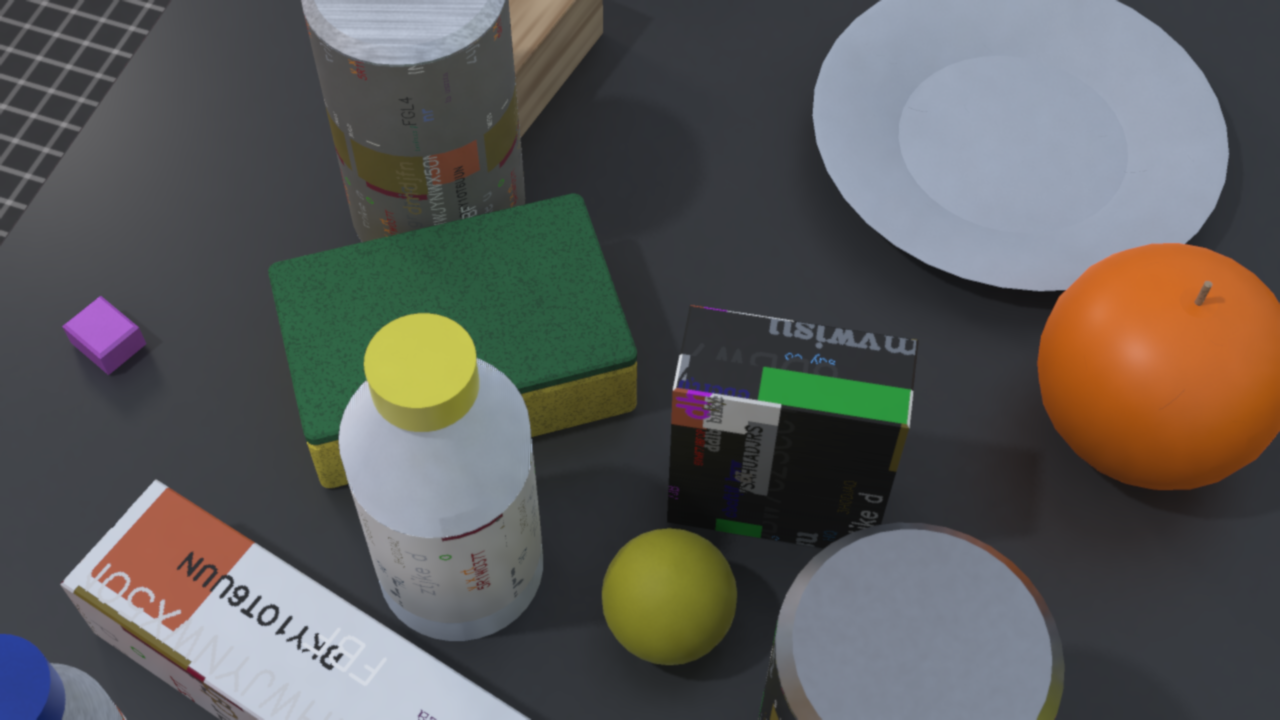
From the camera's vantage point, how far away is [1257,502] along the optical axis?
0.566m

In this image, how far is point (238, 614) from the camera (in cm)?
49.9

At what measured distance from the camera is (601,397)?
56.7 cm

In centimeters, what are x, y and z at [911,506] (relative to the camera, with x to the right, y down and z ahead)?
(9.3, 5.0, 56.4)

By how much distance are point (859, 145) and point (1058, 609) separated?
0.195 meters

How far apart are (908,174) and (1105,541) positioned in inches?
6.42

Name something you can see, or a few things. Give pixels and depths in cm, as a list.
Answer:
- box (786, 426): 49.1 cm
- can (419, 108): 53.0 cm

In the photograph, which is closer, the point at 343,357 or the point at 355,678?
the point at 355,678

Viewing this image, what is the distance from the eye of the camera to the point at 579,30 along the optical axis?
0.655m

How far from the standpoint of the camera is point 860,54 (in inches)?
25.81

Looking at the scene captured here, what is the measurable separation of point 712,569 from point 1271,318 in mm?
194

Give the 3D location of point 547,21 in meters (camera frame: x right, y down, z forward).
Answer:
(-0.035, -0.130, 0.632)

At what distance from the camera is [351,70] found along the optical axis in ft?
1.707

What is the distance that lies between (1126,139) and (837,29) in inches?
4.93

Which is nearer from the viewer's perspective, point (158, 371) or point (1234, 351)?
point (1234, 351)

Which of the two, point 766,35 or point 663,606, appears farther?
point 766,35

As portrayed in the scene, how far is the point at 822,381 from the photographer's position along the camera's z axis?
1.598 ft

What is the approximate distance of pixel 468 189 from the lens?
22.55 inches
